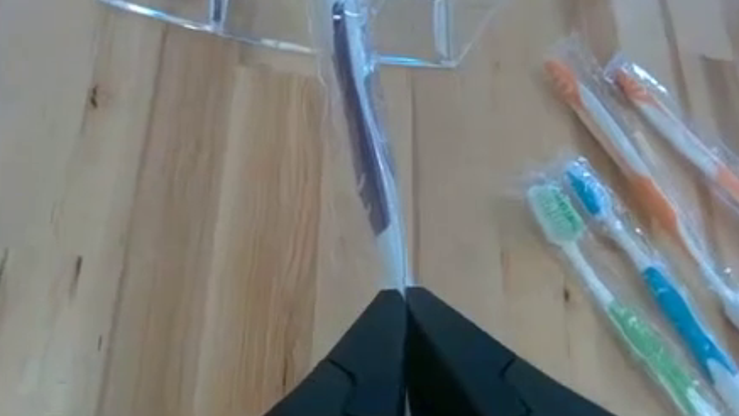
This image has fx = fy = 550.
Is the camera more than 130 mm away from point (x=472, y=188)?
yes
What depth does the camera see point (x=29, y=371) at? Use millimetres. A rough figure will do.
192
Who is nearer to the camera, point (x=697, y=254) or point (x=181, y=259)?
point (x=181, y=259)
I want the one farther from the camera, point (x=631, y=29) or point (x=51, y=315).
point (x=631, y=29)
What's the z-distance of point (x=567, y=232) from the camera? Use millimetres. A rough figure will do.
272
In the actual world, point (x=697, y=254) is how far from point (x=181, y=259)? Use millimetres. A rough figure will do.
255
